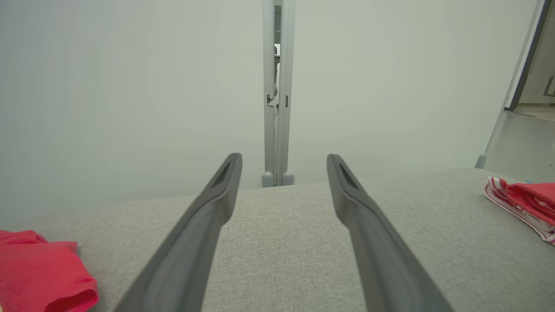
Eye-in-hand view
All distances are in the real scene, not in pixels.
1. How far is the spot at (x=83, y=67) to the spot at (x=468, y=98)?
50.2 in
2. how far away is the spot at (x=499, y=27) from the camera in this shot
28.5 in
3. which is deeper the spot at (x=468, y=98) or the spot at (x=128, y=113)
the spot at (x=468, y=98)
